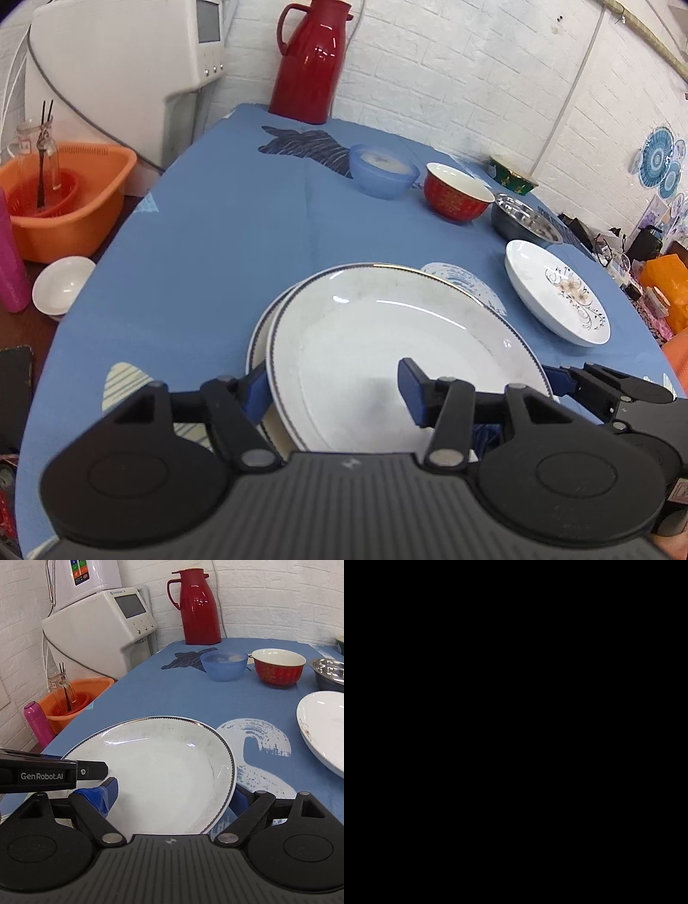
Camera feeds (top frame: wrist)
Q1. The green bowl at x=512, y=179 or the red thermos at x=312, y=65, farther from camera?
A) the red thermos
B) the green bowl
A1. B)

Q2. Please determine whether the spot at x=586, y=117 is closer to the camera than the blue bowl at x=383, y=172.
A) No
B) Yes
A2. A)

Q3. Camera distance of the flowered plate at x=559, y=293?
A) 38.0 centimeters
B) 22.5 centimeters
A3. A)

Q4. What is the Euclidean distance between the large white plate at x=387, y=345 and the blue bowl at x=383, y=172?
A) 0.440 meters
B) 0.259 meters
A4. B)

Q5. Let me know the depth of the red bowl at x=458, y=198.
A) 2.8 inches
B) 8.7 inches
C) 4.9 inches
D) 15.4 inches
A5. D)

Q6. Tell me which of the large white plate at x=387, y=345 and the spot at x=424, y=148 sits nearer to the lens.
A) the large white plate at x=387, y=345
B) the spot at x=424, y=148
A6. A)

